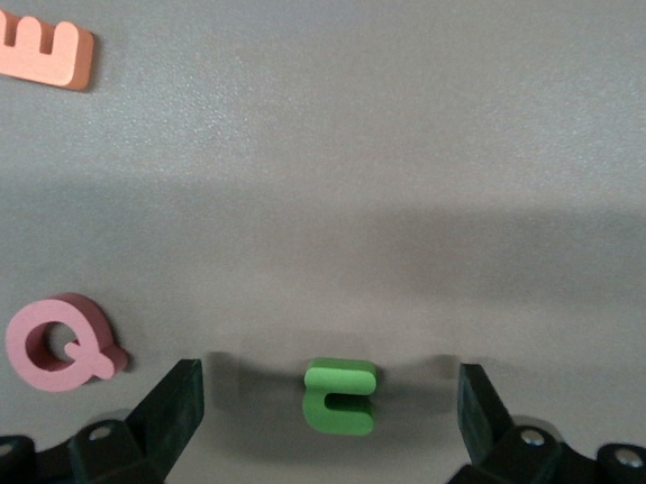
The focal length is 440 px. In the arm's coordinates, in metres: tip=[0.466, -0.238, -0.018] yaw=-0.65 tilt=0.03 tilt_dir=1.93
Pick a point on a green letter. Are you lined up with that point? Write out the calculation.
Green letter: at (339, 396)
Where the gripper would land: (331, 383)
Error right in the image ≈ 0.004 m
Error up in the image ≈ 0.002 m
Image right, in the arm's axes = (cos(yaw), sin(yaw)) = (cos(-0.65), sin(-0.65)) = (0.796, -0.605)
Image up, in the arm's axes = (-sin(yaw), cos(yaw)) = (0.605, 0.796)
Move = error right · image right + error up · image up = 0.004 · (0.796, -0.605) + 0.002 · (0.605, 0.796) = (0.004, -0.001) m
Target = tip + move = (0.466, -0.238) + (0.004, -0.001) = (0.470, -0.239) m
Length of the move = √(0.004² + (-0.001)²) = 0.004 m
Lined up (within 0.02 m)? 0.004 < 0.02, so yes
